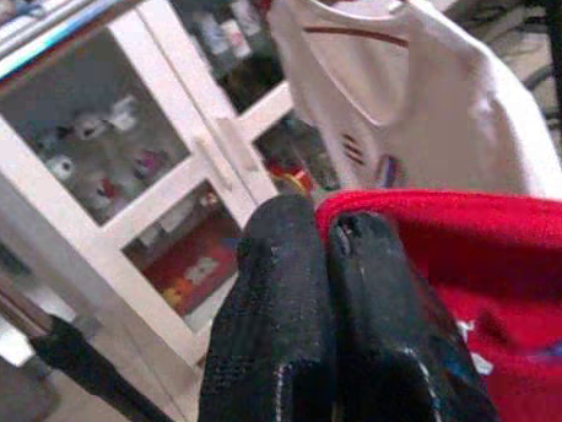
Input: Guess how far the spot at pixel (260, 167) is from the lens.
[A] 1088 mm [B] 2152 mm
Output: [A]
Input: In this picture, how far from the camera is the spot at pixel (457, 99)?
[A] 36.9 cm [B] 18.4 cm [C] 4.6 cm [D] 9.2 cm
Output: [A]
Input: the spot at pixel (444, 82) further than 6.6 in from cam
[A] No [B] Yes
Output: [B]
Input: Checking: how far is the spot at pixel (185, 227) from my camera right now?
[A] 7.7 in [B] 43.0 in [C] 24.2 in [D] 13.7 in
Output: [B]
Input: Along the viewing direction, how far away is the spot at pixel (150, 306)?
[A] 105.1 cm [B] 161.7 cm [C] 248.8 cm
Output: [A]
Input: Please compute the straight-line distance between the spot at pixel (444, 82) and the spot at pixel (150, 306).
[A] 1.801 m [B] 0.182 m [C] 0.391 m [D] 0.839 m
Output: [D]
